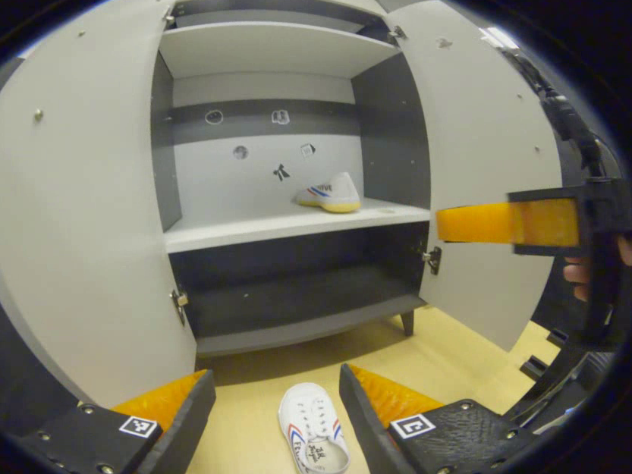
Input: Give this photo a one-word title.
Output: Shoes
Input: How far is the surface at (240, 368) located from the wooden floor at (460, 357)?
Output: 18.7 inches
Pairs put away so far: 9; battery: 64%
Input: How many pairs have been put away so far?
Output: So far, 9 pairs have been put away.
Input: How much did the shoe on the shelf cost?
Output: Can't tell from the photo.
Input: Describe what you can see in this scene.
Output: An open cabinet with white doors and a dark interior stands on a pale yellow floor. A white shoe rests on one of its shelves, and another white shoe is on the floor in front. Gripper fingers with orange pads reach in from the bottom of the view, and another orange-padded gripper is at the right.
